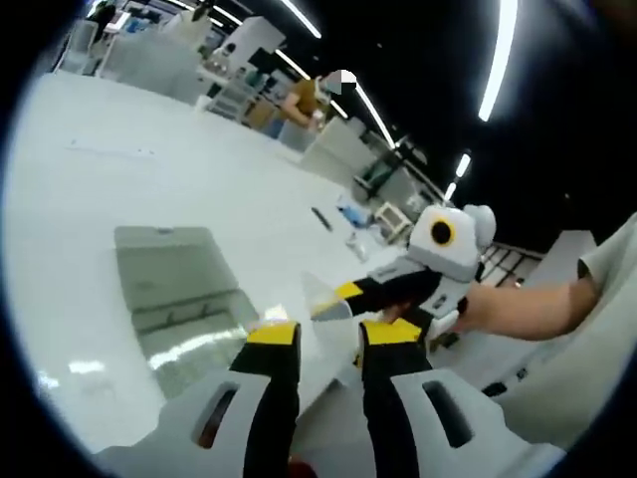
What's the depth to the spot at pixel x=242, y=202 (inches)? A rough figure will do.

20 inches

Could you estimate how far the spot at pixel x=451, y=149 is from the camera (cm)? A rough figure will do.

370 centimetres

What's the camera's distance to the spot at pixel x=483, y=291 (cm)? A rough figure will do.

20 centimetres

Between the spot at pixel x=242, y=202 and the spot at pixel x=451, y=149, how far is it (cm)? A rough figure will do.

458 centimetres

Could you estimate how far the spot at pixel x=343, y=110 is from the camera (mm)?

4822 millimetres

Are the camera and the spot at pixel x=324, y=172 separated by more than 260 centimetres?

no

